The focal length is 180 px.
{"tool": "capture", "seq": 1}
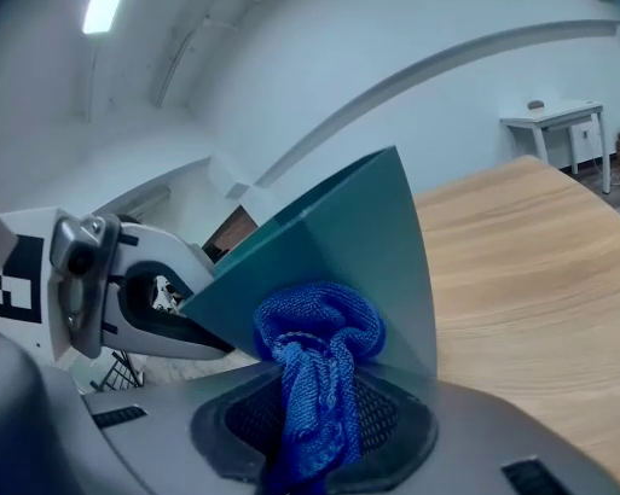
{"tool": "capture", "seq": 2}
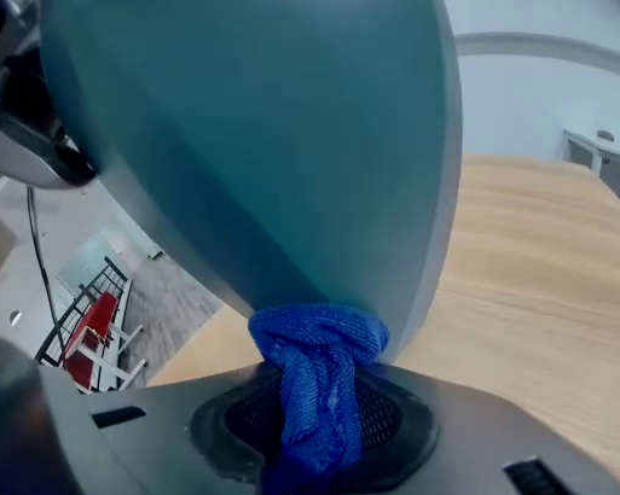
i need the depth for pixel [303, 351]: 0.09 metres.
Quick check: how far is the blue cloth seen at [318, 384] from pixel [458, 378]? 0.15 metres.
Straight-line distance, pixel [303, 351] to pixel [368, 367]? 0.03 metres.
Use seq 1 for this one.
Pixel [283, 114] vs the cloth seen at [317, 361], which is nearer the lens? The cloth seen at [317, 361].
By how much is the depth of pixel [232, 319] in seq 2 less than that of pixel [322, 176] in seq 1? 1.91 metres.
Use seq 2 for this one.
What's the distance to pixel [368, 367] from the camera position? 0.08 metres.
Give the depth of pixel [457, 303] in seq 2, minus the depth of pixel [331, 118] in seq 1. -1.58 metres.
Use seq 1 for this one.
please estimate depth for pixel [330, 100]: 1.60 metres.
